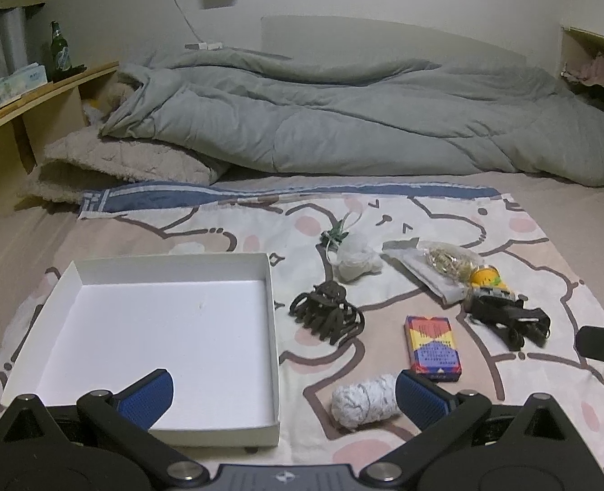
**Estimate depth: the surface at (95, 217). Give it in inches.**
around 24.0 in

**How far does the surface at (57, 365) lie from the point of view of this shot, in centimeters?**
around 33.8 cm

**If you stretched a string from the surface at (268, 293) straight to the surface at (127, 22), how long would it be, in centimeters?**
around 123.7 cm

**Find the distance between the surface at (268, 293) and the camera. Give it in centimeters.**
around 45.9 cm

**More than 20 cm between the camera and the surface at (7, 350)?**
yes

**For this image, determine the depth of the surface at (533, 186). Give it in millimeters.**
around 839 mm

